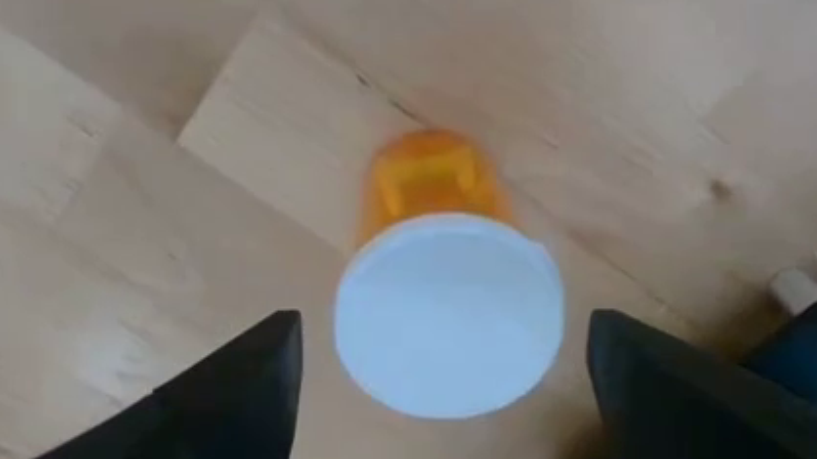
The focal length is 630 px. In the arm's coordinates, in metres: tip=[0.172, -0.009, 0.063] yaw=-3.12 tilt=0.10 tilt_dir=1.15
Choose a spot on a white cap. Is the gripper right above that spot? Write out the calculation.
White cap: at (448, 311)
Where the gripper would land: (455, 300)
Error right in the picture ≈ -0.002 m
Error up in the picture ≈ -0.002 m
Picture right, in the arm's axes = (cos(yaw), sin(yaw)) = (cos(-3.12), sin(-3.12)) = (-1.000, -0.022)
Picture up, in the arm's axes = (-sin(yaw), cos(yaw)) = (0.022, -1.000)
Move = error right × picture right + error up × picture up = -0.002 × (-1.000, -0.022) + (-0.002) × (0.022, -1.000) = (0.002, 0.002) m
Goal = tip + move = (0.172, -0.009) + (0.002, 0.002) = (0.174, -0.007) m
Length of the move = √(0.002² + 0.002²) = 0.003 m
Lined up (within 0.02 m)? 0.003 < 0.02, so yes
